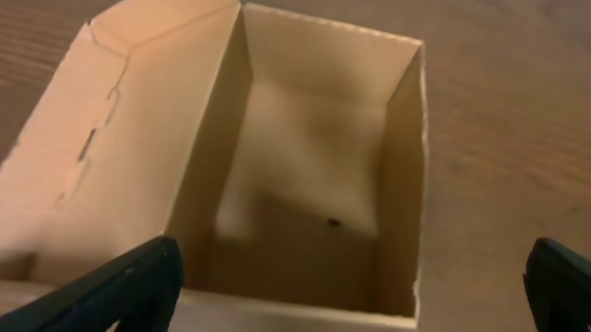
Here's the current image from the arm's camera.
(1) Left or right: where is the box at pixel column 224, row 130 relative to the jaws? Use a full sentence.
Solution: To reach the box, the hand has to go left.
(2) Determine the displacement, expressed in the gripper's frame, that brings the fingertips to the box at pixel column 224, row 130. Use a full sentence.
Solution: Measured from the fingertips in gripper coordinates, the box at pixel column 224, row 130 lies 9.5 centimeters to the left, 5.3 centimeters down and 17.7 centimeters forward.
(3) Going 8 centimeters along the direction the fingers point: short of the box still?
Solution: yes
